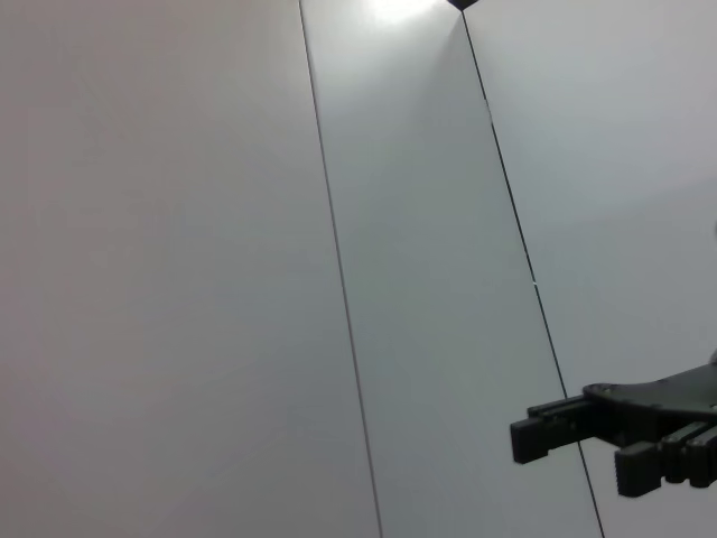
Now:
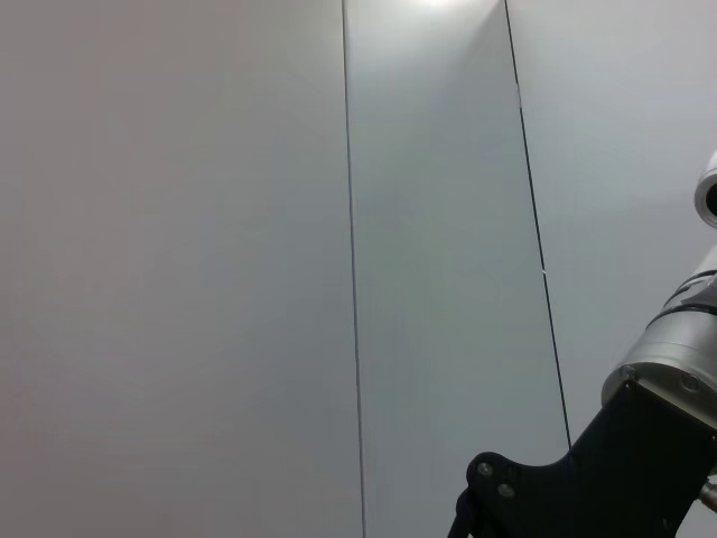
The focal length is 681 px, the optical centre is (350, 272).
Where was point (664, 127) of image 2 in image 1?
[637, 127]
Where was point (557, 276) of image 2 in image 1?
[548, 286]
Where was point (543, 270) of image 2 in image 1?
[534, 282]
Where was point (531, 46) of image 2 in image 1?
[495, 60]
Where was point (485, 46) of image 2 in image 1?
[449, 65]
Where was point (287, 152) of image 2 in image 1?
[265, 192]
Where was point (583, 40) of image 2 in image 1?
[545, 50]
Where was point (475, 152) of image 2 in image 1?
[452, 171]
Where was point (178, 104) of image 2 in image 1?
[149, 155]
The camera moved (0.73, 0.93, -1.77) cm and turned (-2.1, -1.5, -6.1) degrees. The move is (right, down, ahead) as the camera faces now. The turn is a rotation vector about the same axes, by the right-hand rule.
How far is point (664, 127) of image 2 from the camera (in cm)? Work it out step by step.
Match in image 1: (637, 127)
Lens distortion: small
Corrected for the turn = (637, 127) rotated by (2.1, 1.5, 6.1) degrees = (676, 132)
Shift in x = 676 − 664 = 12 px
Pixels from centre = 676 − 350 = 326 px
Depth = (focal length × move right − pixels from centre × move ahead) ÷ shift = (681 × 0.73 − 326 × (-1.77)) ÷ 12 = (497.13 − (-577.02)) ÷ 12 = 1074.15 ÷ 12 = 89.5 cm
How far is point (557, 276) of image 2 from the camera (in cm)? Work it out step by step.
Match in image 1: (548, 286)
Lens distortion: small
Corrected for the turn = (548, 286) rotated by (2.1, 1.5, 6.1) degrees = (566, 283)
Shift in x = 566 − 557 = 9 px, too small to triangulate
Estimated depth ≈ 90.6 cm
